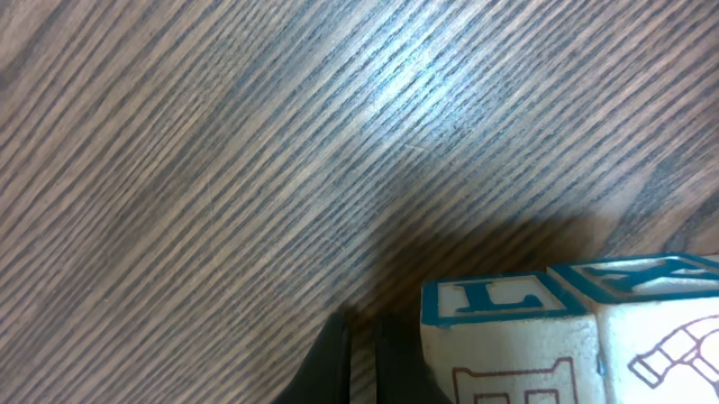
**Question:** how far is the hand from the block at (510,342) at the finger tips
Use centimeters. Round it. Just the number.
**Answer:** 4

